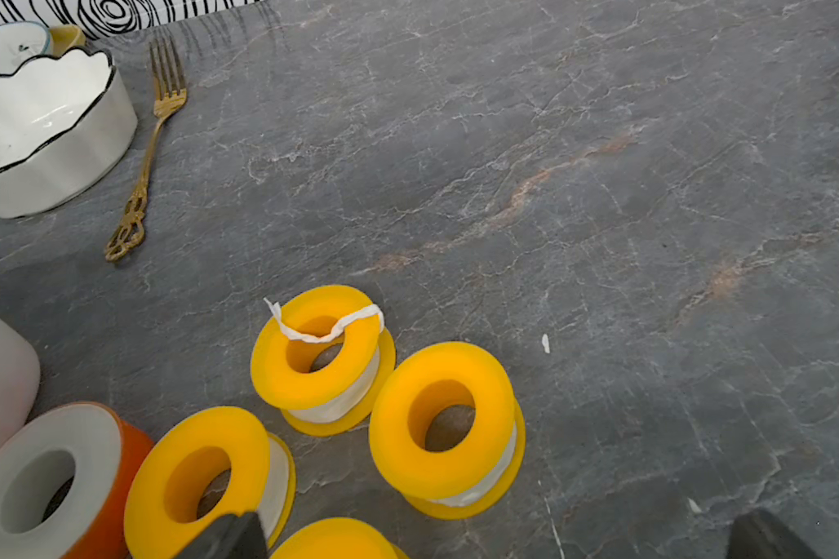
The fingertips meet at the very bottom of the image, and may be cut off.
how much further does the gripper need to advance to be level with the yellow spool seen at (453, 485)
7.1 centimetres
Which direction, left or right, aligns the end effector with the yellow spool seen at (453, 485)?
left
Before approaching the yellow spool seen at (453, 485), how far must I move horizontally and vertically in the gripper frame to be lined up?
left: 1.5 centimetres / down: 7.4 centimetres
